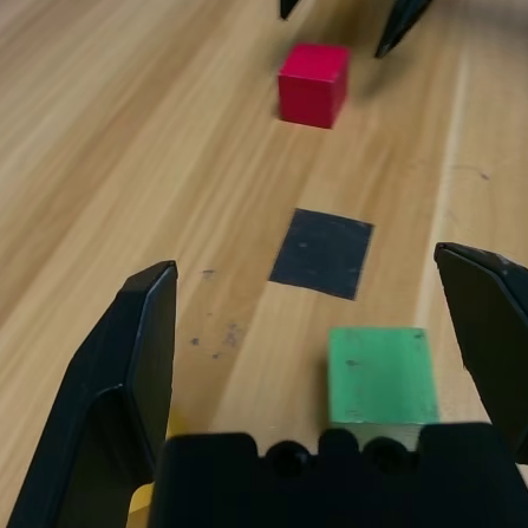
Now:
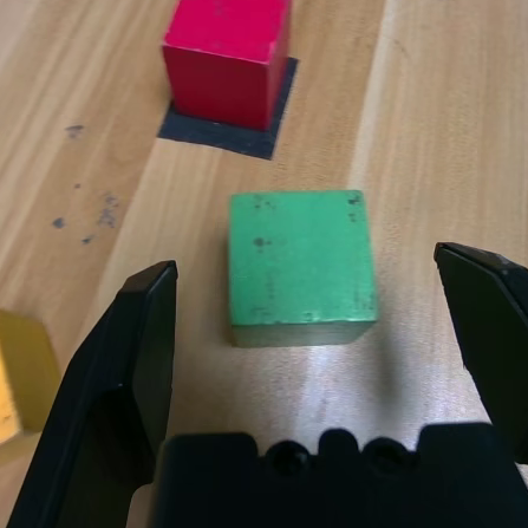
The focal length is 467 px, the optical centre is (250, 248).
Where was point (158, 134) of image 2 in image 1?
[269, 278]
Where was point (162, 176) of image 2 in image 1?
[271, 310]
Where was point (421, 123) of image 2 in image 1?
hidden
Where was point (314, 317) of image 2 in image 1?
[392, 419]
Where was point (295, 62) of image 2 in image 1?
[371, 226]
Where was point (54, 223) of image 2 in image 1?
[192, 342]
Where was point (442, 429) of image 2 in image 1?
on the gripper
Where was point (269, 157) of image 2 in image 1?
[353, 298]
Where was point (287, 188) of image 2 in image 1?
[367, 322]
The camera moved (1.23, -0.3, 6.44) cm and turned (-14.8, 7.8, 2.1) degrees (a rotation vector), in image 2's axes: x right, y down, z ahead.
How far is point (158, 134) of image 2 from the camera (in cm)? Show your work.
In image 1: (269, 278)
Lens distortion: small
Without the rotation = (269, 278) rotated by (14.8, -7.8, -2.1) degrees = (204, 156)
Disparity in x = 204 − 158 = 46 px
Pixels from centre = 204 − 250 = -46 px
Depth = (focal length × move right − pixels from centre × move ahead) ÷ disparity = (467 × 1.23 − (-46) × 6.44) ÷ 46 = (574.41 − (-296.24)) ÷ 46 = 870.65 ÷ 46 = 18.9 cm
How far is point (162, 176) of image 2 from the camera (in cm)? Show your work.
In image 1: (271, 310)
Lens distortion: small
Without the rotation = (271, 310) rotated by (14.8, -7.8, -2.1) degrees = (207, 189)
Disparity in x = 207 − 162 = 45 px
Pixels from centre = 207 − 250 = -43 px
Depth = (focal length × move right − pixels from centre × move ahead) ÷ disparity = (467 × 1.23 − (-43) × 6.44) ÷ 45 = (574.41 − (-276.92)) ÷ 45 = 851.33 ÷ 45 = 18.9 cm
